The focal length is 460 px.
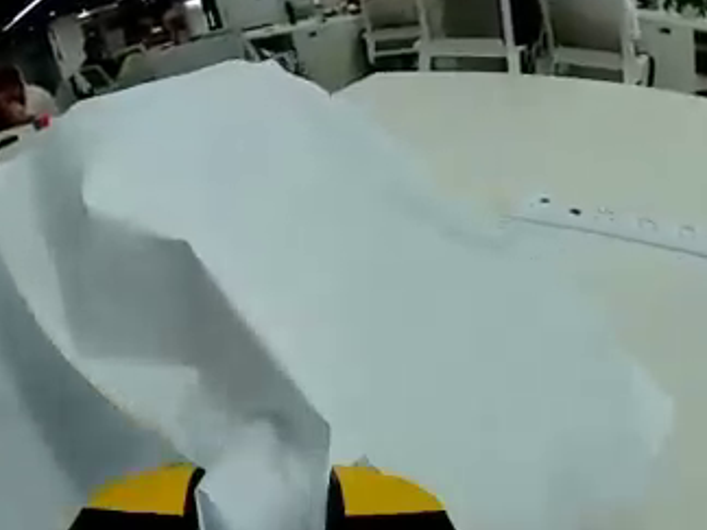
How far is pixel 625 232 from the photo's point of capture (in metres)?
0.347

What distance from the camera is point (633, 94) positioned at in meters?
0.684

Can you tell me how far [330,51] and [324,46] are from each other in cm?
6.2

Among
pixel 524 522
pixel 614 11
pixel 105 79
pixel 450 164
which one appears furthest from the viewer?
pixel 105 79

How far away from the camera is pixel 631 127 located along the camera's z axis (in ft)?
1.799

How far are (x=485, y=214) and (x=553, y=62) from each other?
6.818 ft

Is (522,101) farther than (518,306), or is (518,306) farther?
(522,101)

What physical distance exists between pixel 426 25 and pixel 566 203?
2.004 meters

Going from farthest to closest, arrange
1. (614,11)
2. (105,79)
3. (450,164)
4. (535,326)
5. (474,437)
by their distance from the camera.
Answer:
(105,79)
(614,11)
(450,164)
(535,326)
(474,437)

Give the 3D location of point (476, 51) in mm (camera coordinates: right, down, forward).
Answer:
(618, -987, 1948)

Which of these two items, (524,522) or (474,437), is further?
(474,437)

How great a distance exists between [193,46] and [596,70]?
6.250ft

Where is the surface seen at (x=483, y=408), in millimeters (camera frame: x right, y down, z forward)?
(72, 76, 233)

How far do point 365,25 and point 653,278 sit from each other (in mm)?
3534

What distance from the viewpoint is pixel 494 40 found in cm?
193.7

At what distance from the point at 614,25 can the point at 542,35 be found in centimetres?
39.9

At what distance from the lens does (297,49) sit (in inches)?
131.22

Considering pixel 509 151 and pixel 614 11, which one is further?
pixel 614 11

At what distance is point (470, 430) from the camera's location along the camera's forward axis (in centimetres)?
22.2

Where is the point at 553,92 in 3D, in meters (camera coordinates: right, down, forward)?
(0.367, -0.298, 0.724)

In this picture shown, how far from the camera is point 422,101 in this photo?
2.479ft

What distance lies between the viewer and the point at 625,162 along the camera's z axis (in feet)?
1.503

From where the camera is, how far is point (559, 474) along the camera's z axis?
0.196 meters
